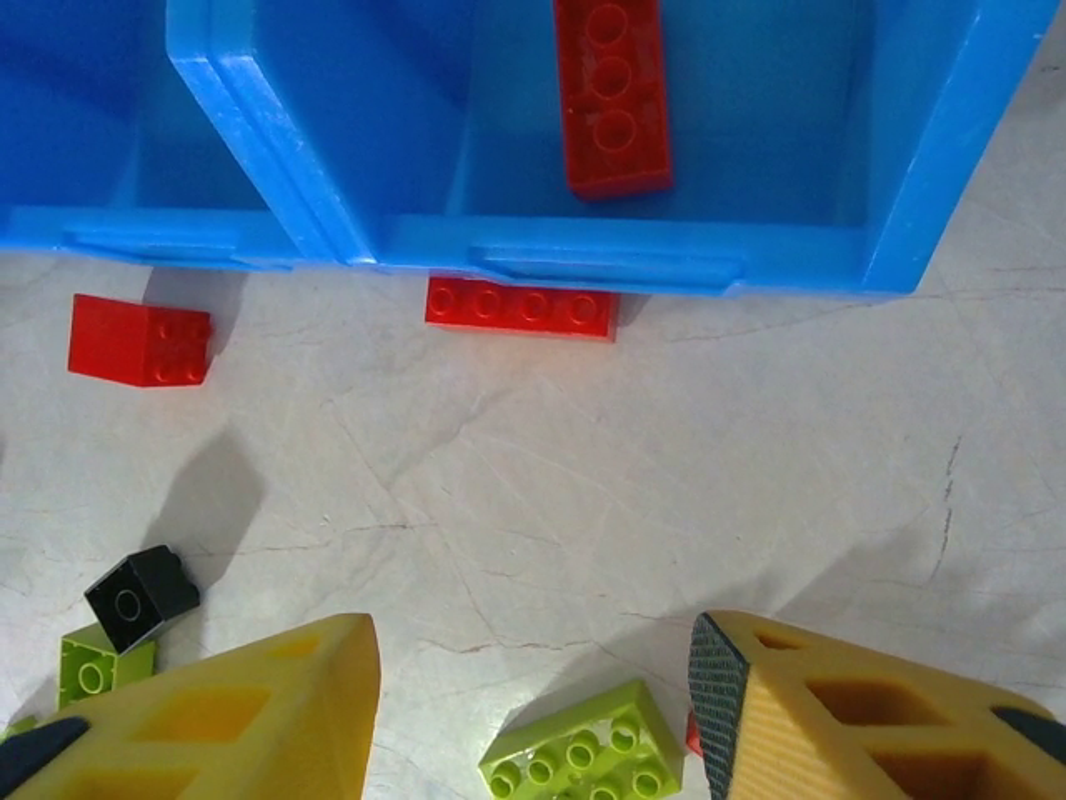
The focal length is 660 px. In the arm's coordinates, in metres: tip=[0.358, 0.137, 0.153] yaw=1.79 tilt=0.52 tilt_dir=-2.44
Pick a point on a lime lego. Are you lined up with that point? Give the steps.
Lime lego: pixel (583, 759)
Going straight down, the gripper lands at: (639, 501)
Gap right in the picture ≈ -0.018 m
Gap up in the picture ≈ -0.085 m
Picture right, in the arm's axes = (cos(yaw), sin(yaw)) = (cos(1.79), sin(1.79)) = (-0.217, 0.976)
Picture up, in the arm's axes = (-sin(yaw), cos(yaw)) = (-0.976, -0.217)
Move = gap right · picture right + gap up · picture up = -0.018 · (-0.217, 0.976) + (-0.085) · (-0.976, -0.217) = (0.087, 0.001) m
Goal = tip + move = (0.358, 0.137) + (0.087, 0.001) = (0.445, 0.138) m
Distance to move = √(0.087² + 0.001²) = 0.087 m
Lined up (within 0.02 m)? 0.087 ≥ 0.02, so no
